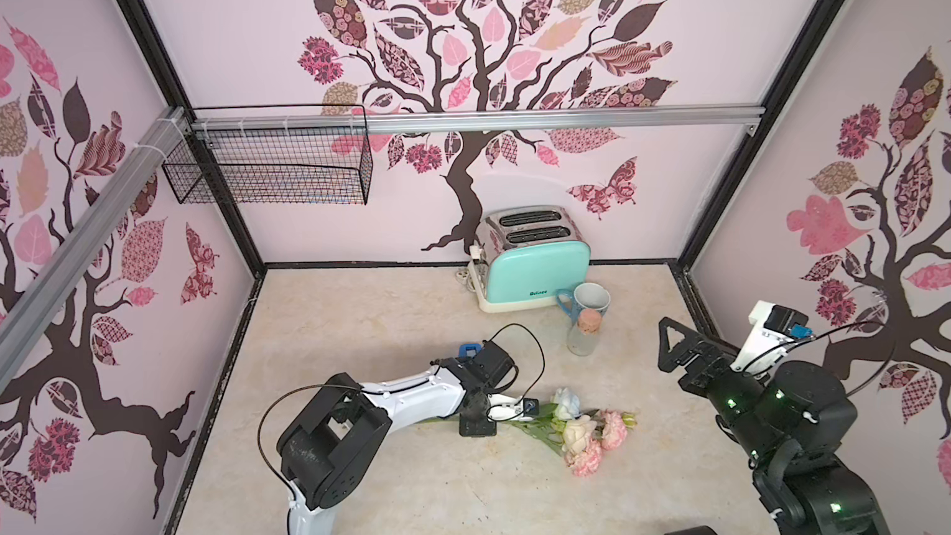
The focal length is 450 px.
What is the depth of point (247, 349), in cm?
106.4
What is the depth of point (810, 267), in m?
0.851
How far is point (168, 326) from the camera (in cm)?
77.5
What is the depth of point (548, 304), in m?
1.111
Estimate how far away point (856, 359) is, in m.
0.759
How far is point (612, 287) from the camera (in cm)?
118.7
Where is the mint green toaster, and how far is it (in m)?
(522, 256), 1.006 m
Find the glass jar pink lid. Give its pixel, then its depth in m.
(581, 341), 1.036 m
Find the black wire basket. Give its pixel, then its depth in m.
(305, 165), 0.806 m
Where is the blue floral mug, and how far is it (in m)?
(588, 294), 1.048 m
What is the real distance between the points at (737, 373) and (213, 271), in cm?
105.8
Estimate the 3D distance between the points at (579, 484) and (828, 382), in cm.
51.2
